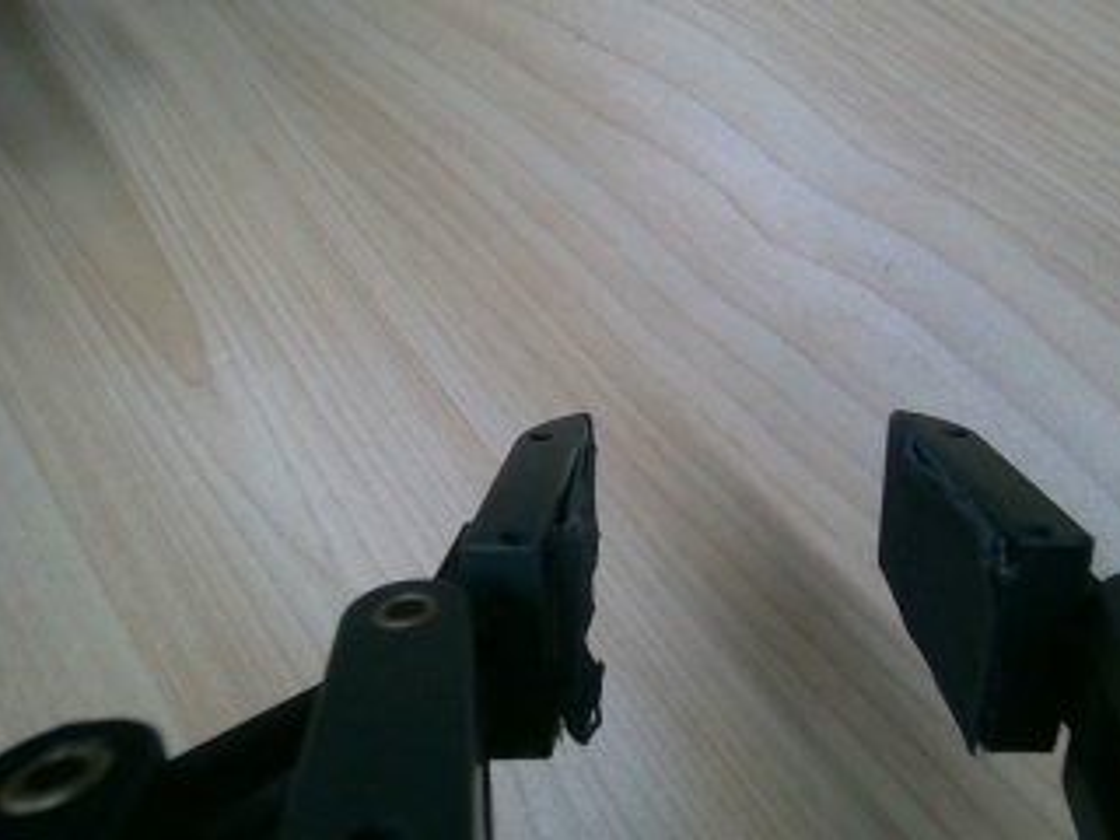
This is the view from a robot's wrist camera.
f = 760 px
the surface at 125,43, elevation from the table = 0mm.
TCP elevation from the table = 27mm.
